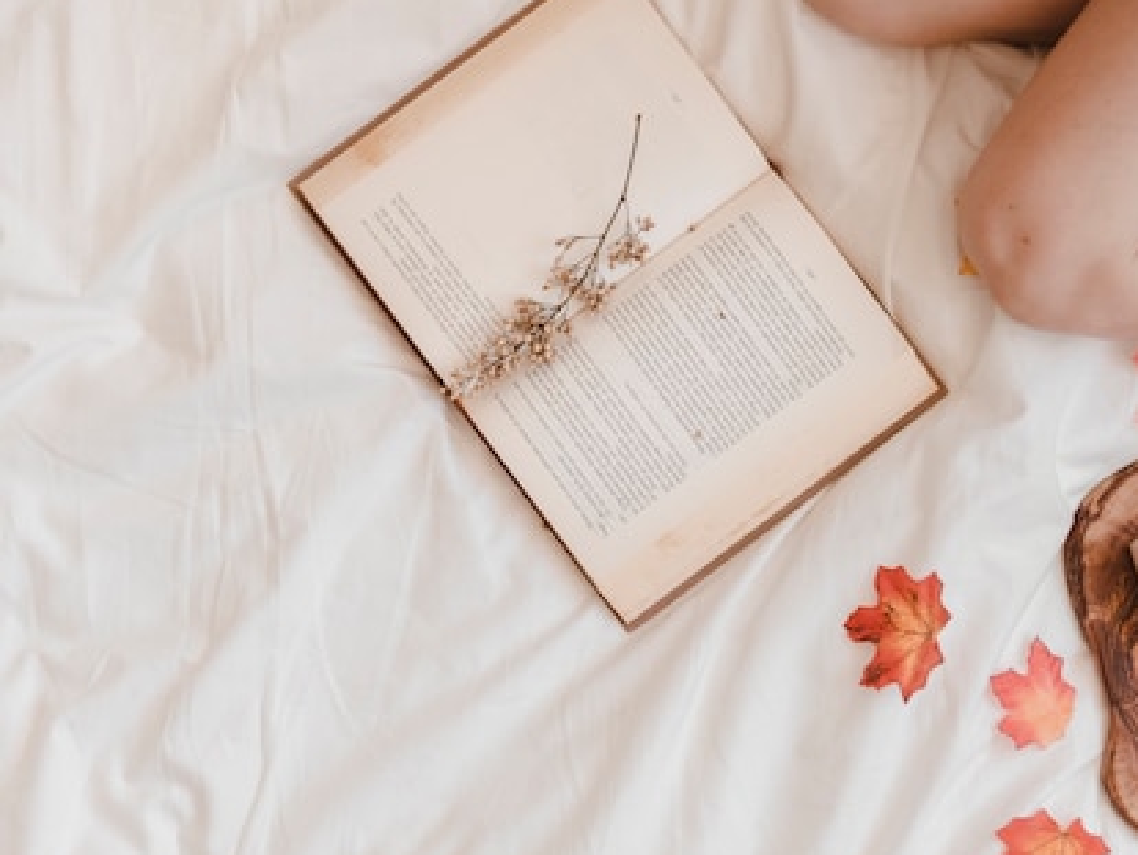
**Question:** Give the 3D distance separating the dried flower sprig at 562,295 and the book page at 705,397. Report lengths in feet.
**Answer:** 0.3 feet

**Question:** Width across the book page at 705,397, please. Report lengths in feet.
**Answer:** 0.5 feet

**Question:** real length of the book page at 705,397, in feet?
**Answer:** 0.7 feet

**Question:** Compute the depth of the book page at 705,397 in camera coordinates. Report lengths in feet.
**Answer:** 4.0 feet

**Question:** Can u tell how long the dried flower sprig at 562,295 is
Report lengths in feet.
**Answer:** 0.6 feet

